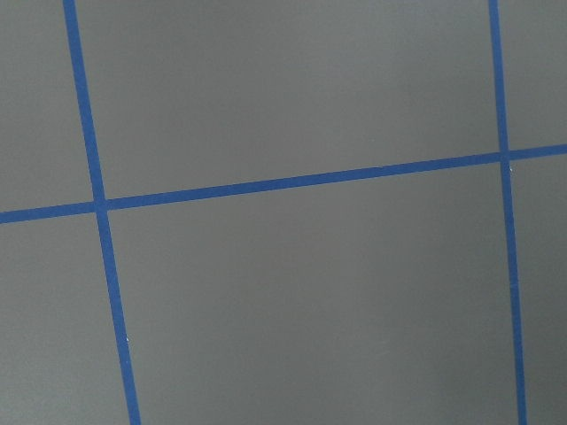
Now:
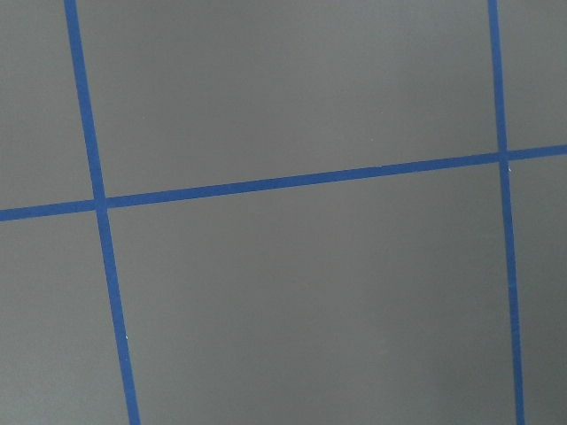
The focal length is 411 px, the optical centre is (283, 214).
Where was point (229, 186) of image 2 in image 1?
[229, 187]
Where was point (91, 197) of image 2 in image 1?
[91, 199]
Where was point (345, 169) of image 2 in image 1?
[345, 170]
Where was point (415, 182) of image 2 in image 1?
[416, 183]
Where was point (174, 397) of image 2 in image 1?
[176, 398]
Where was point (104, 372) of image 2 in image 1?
[105, 374]
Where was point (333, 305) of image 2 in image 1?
[334, 306]
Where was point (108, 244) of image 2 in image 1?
[108, 246]
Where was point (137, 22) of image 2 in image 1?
[137, 23]
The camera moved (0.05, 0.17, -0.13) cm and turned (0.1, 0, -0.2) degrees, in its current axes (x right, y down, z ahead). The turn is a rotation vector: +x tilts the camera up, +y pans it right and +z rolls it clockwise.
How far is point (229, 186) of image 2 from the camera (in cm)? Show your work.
In image 1: (229, 187)
Lens distortion: small
With the camera's turn undone = (229, 187) rotated by (-0.1, 0, 0.2) degrees = (229, 188)
Parallax in y = 188 - 186 = 2 px, too small to triangulate
Estimated depth: about 39.7 cm
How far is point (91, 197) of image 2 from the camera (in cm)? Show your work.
In image 1: (91, 199)
Lens distortion: small
With the camera's turn undone = (91, 199) rotated by (-0.1, 0, 0.2) degrees = (91, 199)
Parallax in y = 199 - 197 = 2 px, too small to triangulate
Estimated depth: about 38.2 cm
